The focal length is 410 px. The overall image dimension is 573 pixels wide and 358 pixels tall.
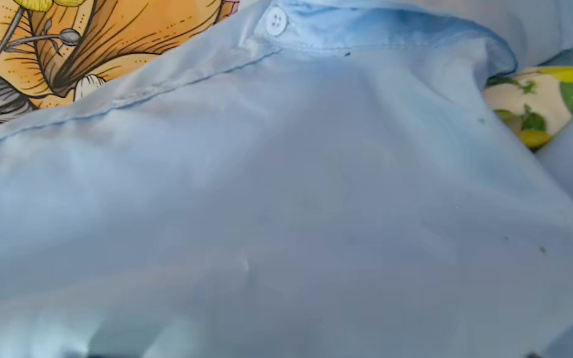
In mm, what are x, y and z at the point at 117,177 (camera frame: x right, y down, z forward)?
(-63, -1, 157)

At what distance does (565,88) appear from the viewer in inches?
6.78

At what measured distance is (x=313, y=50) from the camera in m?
0.18

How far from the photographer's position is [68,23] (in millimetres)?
345

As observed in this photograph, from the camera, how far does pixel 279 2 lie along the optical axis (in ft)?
0.63

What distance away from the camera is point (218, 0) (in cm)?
36.3

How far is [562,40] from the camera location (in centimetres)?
20.7

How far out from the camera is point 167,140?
163 mm

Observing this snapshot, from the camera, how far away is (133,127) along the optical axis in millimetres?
168

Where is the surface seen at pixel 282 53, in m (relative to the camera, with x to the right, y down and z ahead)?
(-0.002, -0.056, 0.190)

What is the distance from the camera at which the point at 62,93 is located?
1.265 ft
